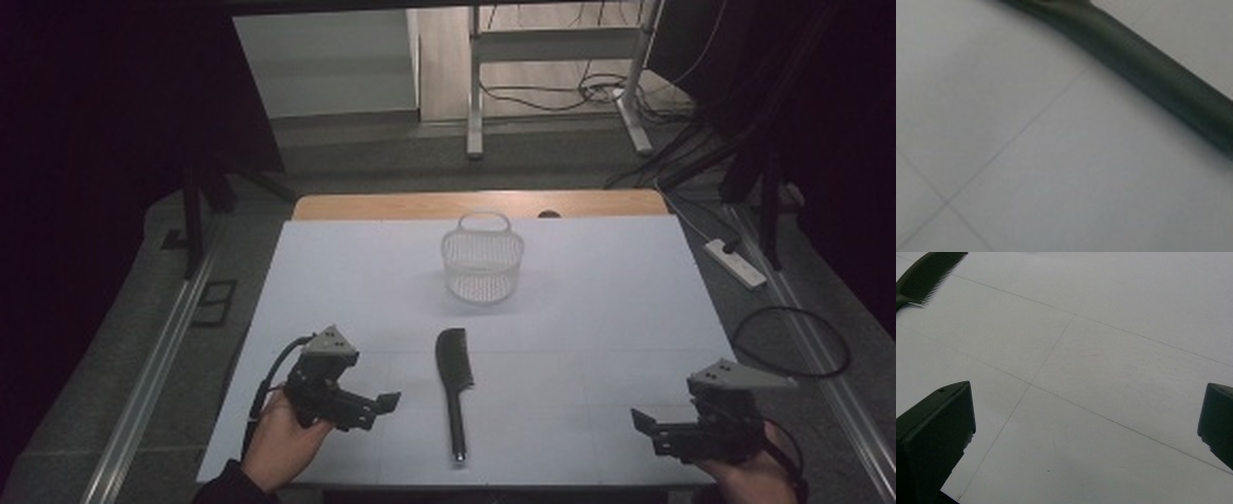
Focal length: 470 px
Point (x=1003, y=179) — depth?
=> 7.6 in.
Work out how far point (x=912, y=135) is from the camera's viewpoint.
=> 7.3 in.
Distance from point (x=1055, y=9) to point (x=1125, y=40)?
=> 1.4 in.
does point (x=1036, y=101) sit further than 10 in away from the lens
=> No.
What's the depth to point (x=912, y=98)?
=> 7.6 in.
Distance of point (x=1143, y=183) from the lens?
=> 8.4 in.
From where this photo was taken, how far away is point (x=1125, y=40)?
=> 8.6 in.
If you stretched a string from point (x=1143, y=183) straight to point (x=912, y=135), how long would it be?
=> 4.0 in.
